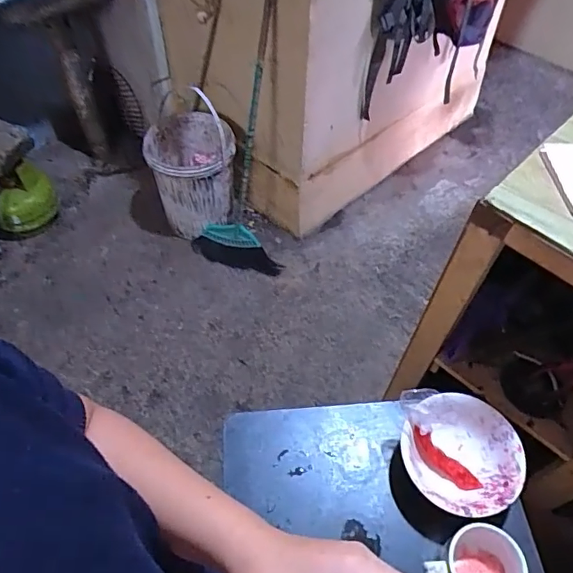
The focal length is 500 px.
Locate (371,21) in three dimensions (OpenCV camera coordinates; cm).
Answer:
(23.0, -71.4, 134.5)

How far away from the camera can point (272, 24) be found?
1162 mm

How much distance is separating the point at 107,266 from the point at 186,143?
1.625 feet

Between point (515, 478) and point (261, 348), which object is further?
point (261, 348)

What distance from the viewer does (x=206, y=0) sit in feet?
4.594

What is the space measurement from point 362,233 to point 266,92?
0.611m

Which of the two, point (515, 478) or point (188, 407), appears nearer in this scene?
point (515, 478)

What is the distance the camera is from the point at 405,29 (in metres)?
1.368

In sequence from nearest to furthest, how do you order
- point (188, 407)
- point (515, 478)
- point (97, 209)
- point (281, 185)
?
1. point (515, 478)
2. point (188, 407)
3. point (281, 185)
4. point (97, 209)

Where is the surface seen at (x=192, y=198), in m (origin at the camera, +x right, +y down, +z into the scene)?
(-0.302, -0.282, 1.598)

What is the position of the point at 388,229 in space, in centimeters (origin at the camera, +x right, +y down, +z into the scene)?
(37.2, -20.9, 182.2)

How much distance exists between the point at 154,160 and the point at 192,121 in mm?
203

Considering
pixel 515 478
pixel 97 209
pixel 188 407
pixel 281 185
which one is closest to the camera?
pixel 515 478

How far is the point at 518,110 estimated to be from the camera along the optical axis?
2.068 m

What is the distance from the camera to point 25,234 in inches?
66.32

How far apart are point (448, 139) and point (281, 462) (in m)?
1.786

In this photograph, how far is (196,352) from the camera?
5.042ft

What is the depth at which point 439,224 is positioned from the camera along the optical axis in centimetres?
182.5

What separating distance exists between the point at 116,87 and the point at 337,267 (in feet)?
3.369

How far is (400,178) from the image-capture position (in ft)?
6.454

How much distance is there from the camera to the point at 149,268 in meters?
1.671

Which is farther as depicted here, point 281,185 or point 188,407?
point 281,185

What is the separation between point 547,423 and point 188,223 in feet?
4.118
